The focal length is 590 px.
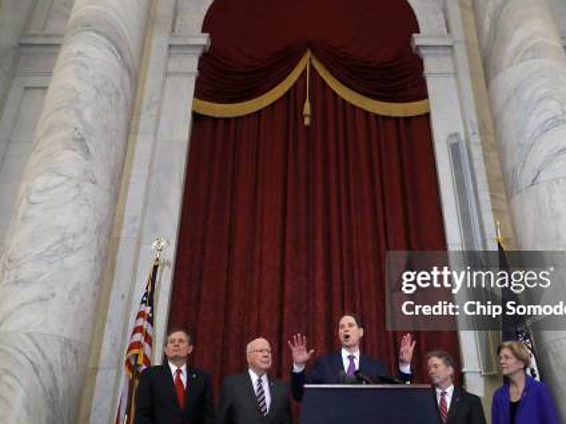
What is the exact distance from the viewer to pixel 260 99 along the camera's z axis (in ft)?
20.2

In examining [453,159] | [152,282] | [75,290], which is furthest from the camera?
[453,159]

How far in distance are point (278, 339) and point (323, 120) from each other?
93.2 inches

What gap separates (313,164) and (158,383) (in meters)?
2.99

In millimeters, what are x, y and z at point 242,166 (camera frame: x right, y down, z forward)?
(-404, -462, 5918)

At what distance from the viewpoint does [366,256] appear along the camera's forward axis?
5470 mm

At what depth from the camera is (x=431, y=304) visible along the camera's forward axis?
5204mm

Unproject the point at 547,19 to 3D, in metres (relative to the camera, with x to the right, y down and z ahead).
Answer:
(2.05, -1.50, 4.44)

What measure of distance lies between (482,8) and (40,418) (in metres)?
4.44

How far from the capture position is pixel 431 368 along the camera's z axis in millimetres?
3489

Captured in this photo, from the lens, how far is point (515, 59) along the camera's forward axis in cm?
427

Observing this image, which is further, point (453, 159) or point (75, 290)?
point (453, 159)

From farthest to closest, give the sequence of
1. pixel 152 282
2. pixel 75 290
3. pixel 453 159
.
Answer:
pixel 453 159 → pixel 152 282 → pixel 75 290

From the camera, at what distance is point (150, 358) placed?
14.2 ft

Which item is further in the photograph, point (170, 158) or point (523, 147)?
point (170, 158)

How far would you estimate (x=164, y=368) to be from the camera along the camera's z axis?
3.69 meters

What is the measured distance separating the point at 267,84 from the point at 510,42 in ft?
8.65

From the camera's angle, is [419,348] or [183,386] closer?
[183,386]

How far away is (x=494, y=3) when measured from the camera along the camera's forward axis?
474cm

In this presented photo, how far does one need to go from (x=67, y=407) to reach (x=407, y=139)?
406 cm

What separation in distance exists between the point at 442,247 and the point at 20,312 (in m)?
3.57

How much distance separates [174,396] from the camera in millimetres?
3602

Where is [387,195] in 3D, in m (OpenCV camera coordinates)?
(1.03, -0.16, 5.74)
